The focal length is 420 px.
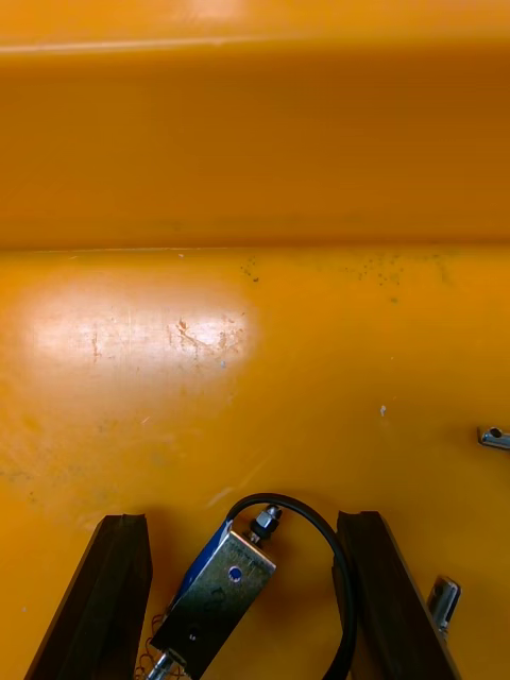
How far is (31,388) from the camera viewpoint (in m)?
0.116

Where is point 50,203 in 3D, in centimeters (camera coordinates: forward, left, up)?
(9.4, 4.4, 2.9)

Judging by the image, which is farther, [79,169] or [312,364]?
[312,364]

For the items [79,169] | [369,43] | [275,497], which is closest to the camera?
[369,43]

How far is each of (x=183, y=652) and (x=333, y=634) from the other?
3.7 cm

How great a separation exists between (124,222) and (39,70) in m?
0.048

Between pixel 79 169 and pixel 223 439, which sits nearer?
pixel 79 169

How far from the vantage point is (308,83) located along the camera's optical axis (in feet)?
0.195

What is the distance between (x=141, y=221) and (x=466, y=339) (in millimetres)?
91

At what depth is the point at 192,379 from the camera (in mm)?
114

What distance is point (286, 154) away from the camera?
7.6cm

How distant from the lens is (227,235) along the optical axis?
11.1cm

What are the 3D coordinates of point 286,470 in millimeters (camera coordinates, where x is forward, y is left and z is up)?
(109, -11, -37)

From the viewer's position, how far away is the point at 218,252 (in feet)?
0.391

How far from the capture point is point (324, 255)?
4.62 inches

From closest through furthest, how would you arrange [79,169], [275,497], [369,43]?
[369,43]
[79,169]
[275,497]

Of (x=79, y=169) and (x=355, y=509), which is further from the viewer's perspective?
(x=355, y=509)

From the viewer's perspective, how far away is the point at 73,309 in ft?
0.390

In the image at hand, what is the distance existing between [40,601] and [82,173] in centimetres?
10.7

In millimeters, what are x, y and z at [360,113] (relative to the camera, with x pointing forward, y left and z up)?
(65, -18, 34)

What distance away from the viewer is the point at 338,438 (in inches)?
4.32

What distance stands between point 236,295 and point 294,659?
0.307ft

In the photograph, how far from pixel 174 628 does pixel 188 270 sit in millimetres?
89
